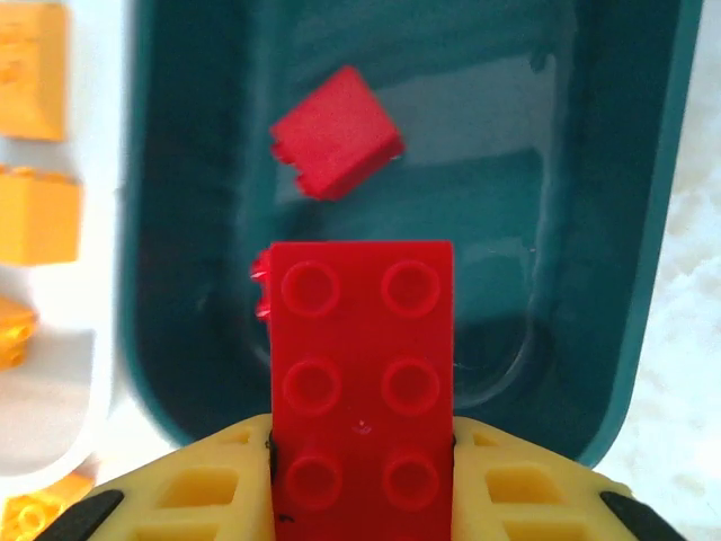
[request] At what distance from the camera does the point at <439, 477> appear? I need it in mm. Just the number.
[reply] 70
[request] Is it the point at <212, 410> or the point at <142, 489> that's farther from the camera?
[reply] point at <212, 410>
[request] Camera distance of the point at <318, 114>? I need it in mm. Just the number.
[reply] 165
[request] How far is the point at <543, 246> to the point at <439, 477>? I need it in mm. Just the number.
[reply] 140
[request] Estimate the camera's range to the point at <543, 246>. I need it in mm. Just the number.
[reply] 186
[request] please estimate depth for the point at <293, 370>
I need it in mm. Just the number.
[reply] 73
